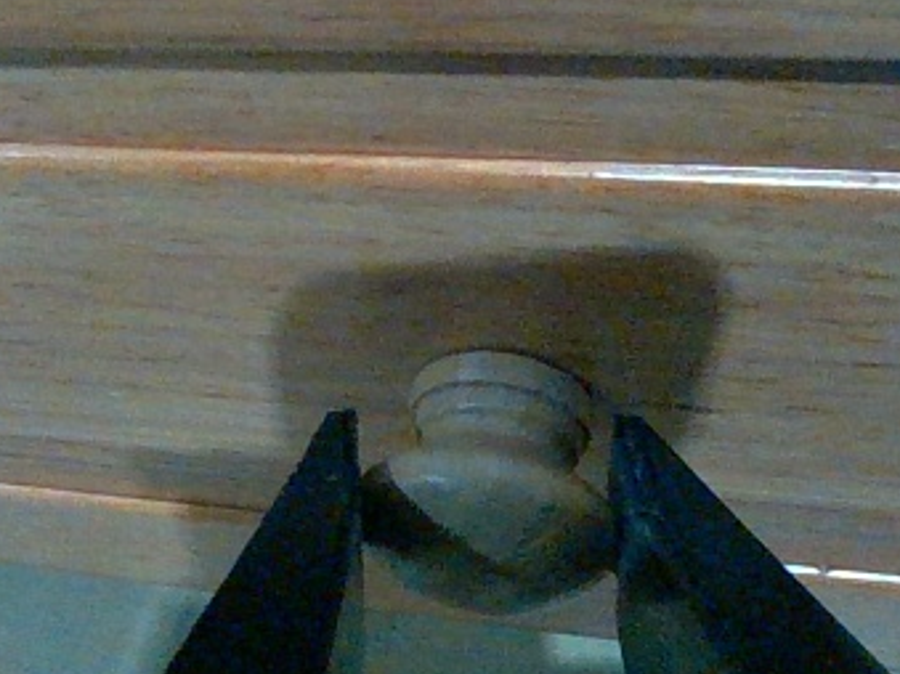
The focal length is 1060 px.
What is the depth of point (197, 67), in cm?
8.1
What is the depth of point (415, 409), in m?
0.102
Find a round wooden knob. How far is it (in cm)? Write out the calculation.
Position in the image: (495, 497)
Edges: (489, 351), (489, 611)
Apparent size = 611 - 351 = 260 px
True size: about 2.3 cm
Depth = focal length * true size / apparent size = 1060 * 2.3 / 260 = 9.4 cm
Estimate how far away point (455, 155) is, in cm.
8.4
